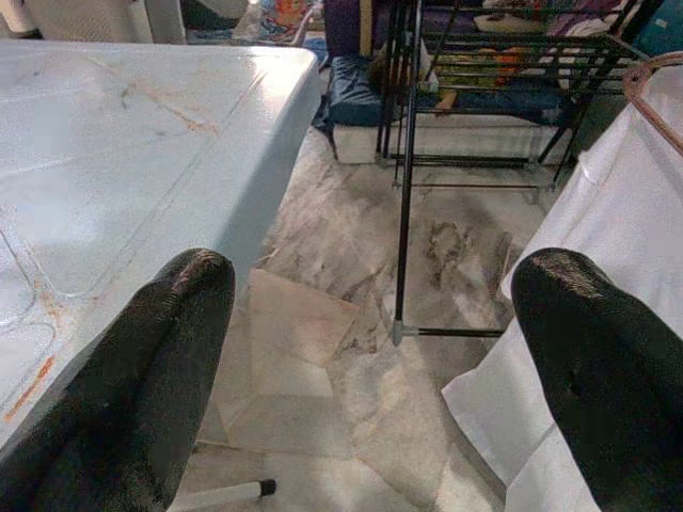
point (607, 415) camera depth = 0.069 meters.
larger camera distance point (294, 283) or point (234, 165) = Point (294, 283).
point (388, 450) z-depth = 0.859 meters.
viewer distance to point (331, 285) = 1.195 meters.
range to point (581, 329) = 0.076 meters.
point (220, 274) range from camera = 0.092 meters.
